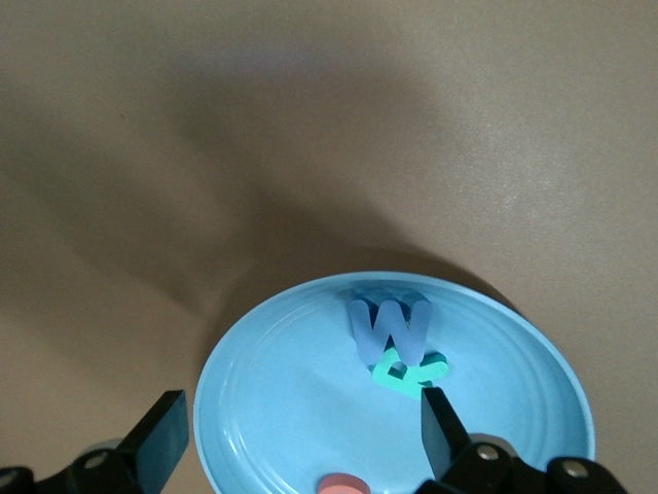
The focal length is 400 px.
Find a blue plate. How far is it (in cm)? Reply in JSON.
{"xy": [291, 411], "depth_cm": 22.3}
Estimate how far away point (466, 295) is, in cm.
16.8
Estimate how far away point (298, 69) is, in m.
0.17
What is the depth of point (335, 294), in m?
0.19
